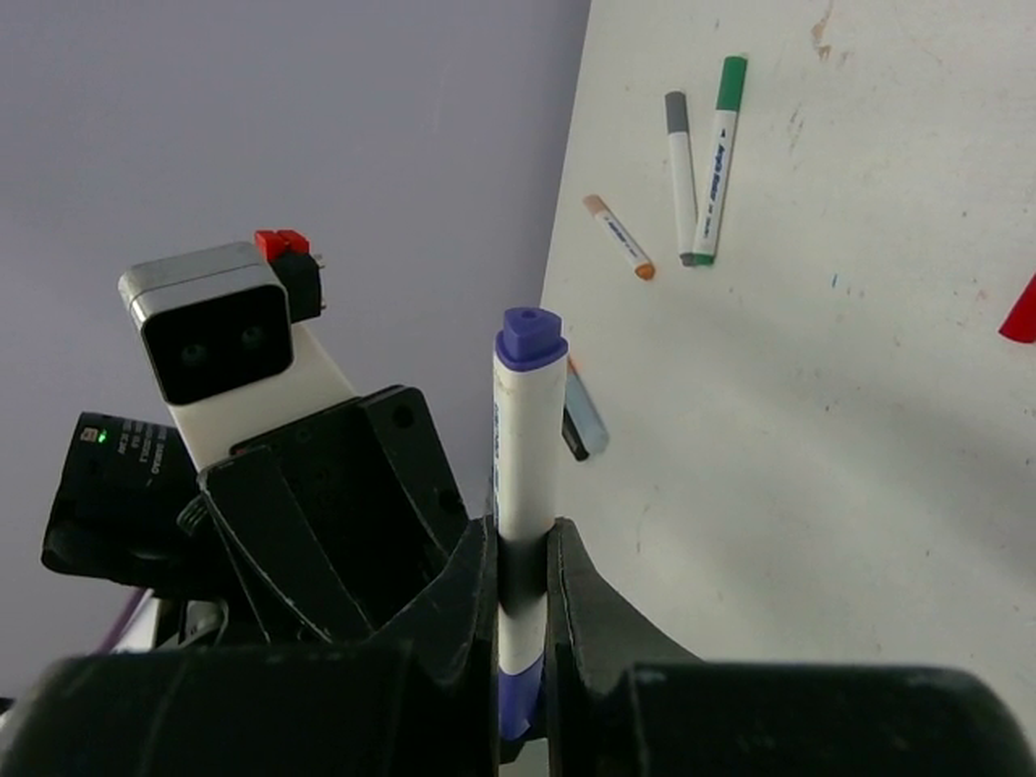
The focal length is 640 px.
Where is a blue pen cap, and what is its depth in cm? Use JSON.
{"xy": [530, 343], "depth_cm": 10.4}
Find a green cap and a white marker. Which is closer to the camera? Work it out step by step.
Green cap: pixel (732, 84), depth ≈ 37.7 cm
White marker: pixel (682, 170), depth ≈ 42.1 cm
Comparison: 37.7 < 42.1
Closer to the camera: green cap
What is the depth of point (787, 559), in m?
0.345
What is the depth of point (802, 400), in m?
0.337
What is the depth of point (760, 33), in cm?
36.5
